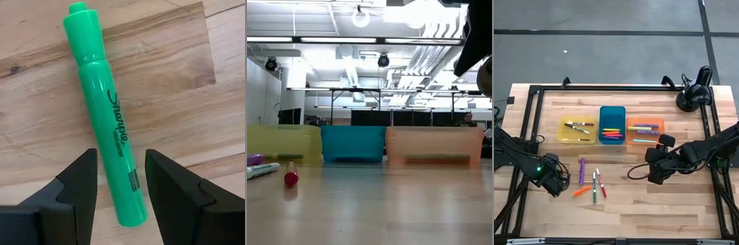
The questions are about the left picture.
Question: The green highlighter at (108, 127): lateral and vertical shift needed to align the TCP?
Answer: left 0.8 cm and up 1.4 cm

Question: After a 2 cm push forward along its pointing axis, is the end effector still shy of the green highlighter at (108, 127)? Reply YES or NO.
Answer: NO

